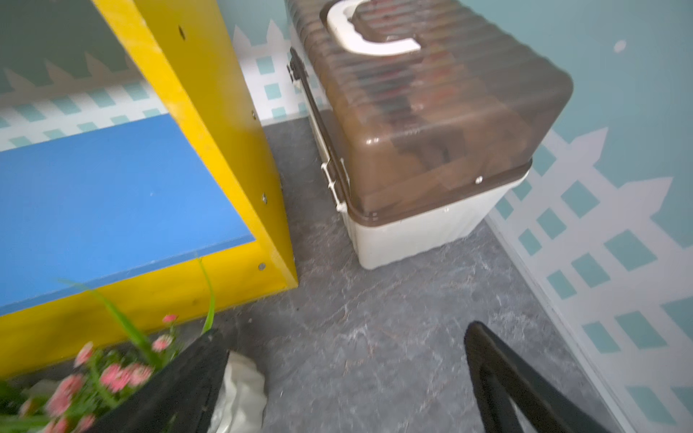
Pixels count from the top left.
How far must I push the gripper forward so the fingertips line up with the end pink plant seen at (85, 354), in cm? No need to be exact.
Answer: 3 centimetres.
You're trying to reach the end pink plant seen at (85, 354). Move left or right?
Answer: Left.
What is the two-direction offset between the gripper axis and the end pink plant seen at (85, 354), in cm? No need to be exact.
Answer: Left: 16 centimetres / down: 6 centimetres.
